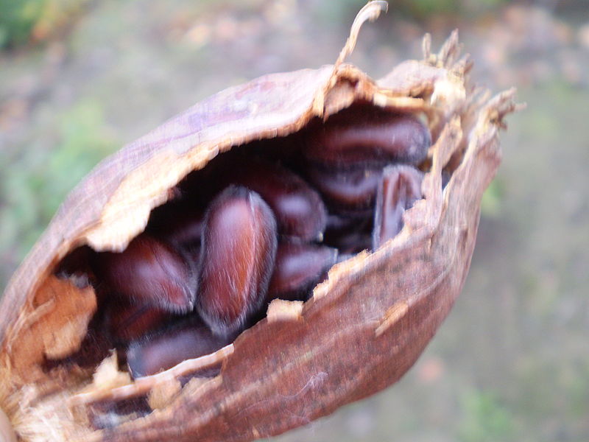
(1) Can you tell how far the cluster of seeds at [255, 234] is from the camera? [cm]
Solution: Estimated at 5.7 cm.
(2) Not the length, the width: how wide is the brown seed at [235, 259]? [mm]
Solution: Probably around 5 mm.
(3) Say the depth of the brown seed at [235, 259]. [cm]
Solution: Approximately 5.6 cm.
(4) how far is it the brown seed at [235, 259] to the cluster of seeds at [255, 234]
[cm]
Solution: They're about 0.2 cm apart.
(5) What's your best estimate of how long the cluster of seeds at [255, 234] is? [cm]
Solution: Somewhere around 3.1 cm.
